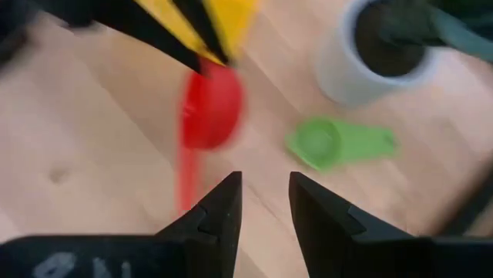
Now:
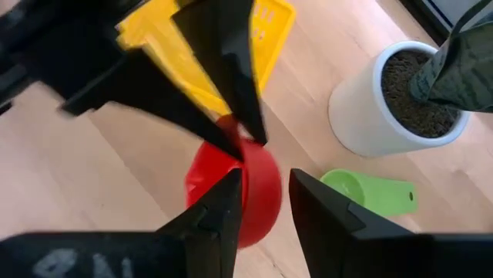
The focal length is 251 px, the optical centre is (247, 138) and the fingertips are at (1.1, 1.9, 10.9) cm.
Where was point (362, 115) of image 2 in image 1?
[336, 63]
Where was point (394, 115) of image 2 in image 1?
[363, 60]
